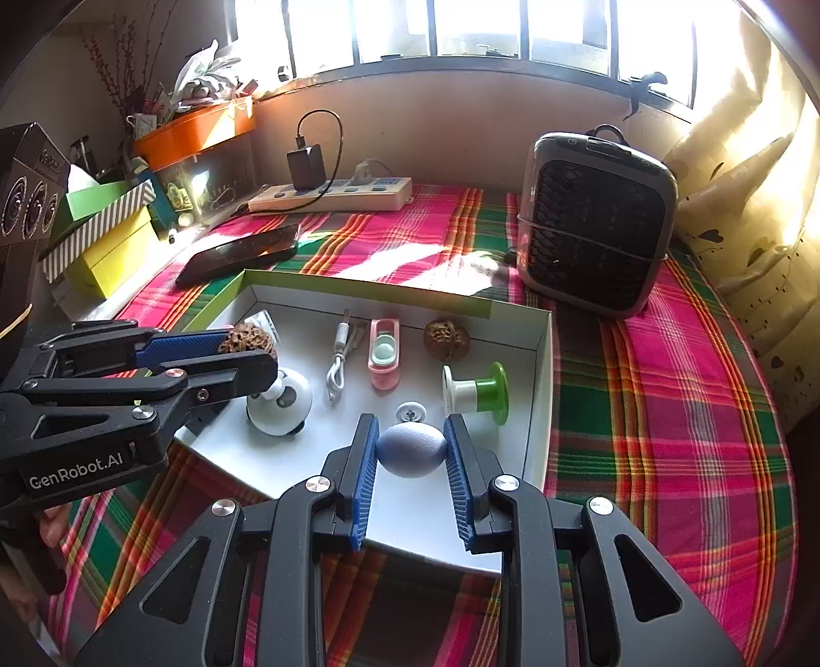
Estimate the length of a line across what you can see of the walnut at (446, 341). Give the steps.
Physical span ≈ 2.8 cm
Endpoints: (424, 341), (470, 341)
Span in pixels = 470 − 424 = 46 px
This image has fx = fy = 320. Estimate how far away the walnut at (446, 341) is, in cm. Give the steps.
Depth = focal length × physical span ÷ span in pixels = 320 × 2.8 ÷ 46 = 19.5 cm
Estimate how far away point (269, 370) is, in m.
0.126
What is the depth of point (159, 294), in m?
0.303
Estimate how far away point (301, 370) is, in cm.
20.3
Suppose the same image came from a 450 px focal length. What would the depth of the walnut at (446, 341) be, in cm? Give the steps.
Depth = focal length × physical span ÷ span in pixels = 450 × 2.8 ÷ 46 = 27.4 cm
